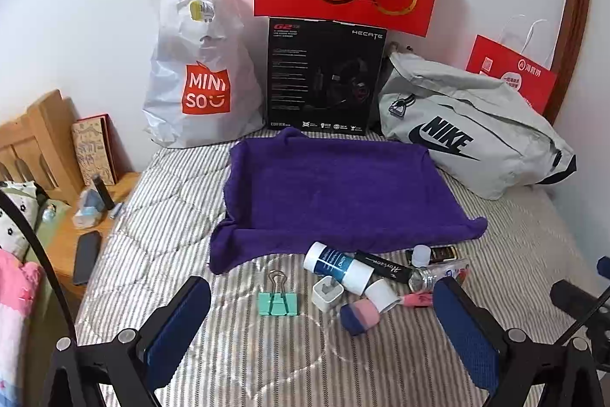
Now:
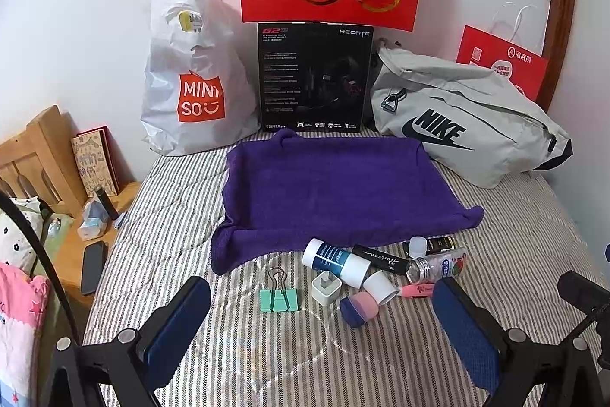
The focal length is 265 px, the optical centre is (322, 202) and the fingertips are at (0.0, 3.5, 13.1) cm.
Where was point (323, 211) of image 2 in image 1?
[326, 214]
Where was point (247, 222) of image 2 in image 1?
[248, 221]
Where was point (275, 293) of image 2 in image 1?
[274, 296]
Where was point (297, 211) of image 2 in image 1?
[299, 213]
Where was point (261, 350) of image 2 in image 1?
[258, 354]
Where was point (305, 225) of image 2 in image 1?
[307, 227]
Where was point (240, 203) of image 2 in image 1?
[241, 201]
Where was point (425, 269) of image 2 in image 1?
[428, 278]
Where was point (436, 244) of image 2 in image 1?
[439, 254]
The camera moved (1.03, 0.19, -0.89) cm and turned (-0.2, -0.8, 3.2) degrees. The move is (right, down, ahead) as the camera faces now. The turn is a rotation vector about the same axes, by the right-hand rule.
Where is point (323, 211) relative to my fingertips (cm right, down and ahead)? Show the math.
Match in image 1: (326, 214)
Lens distortion: small
Corrected for the turn = (326, 214) rotated by (0.2, 0.8, -3.2) degrees = (330, 213)
Parallax in x = 330 - 323 = 7 px, too small to triangulate
Depth by eye ≈ 38.1 cm
Right of the camera = (x - centre x) × depth / focal length = (323 - 322) × 38.1 / 265 = 0.1 cm
Down from the camera = (y - centre y) × depth / focal length = (211 - 202) × 38.1 / 265 = 1.3 cm
From the fingertips = (right, down, depth) - fingertips = (0.1, 1.3, 38.1) - (0.0, 3.5, 13.1) = (0.1, -2.2, 25.0) cm
Would closing now pinch that exact spot? no
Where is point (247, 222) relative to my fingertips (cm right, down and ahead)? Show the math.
Match in image 1: (248, 221)
Lens distortion: small
Corrected for the turn = (248, 221) rotated by (0.2, 0.8, -3.2) degrees = (253, 224)
Parallax in x = 253 - 247 = 6 px, too small to triangulate
Depth by eye ≈ 35.4 cm
Right of the camera ≈ -10.3 cm
Down from the camera ≈ 2.8 cm
From the fingertips = (right, down, depth) - fingertips = (-10.3, 2.8, 35.4) - (0.0, 3.5, 13.1) = (-10.3, -0.7, 22.3) cm
Would closing now pinch that exact spot? no
